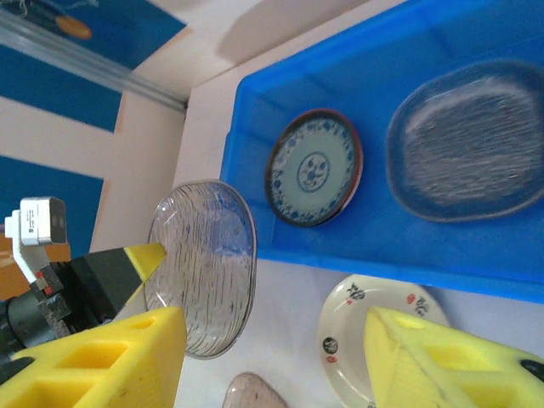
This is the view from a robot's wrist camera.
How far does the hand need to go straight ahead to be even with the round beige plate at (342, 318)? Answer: 211 millimetres
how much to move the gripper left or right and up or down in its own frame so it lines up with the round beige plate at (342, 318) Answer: right: 79 millimetres and down: 213 millimetres
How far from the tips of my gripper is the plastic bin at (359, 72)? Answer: 360 millimetres
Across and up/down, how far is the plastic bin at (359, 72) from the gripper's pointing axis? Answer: right: 99 millimetres and up: 35 millimetres
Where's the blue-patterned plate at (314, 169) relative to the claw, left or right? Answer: right
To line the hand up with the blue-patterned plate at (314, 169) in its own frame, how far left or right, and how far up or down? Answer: right: 52 millimetres and down: 80 millimetres
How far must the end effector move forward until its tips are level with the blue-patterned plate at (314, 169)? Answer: 332 millimetres
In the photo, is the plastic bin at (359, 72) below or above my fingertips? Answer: above
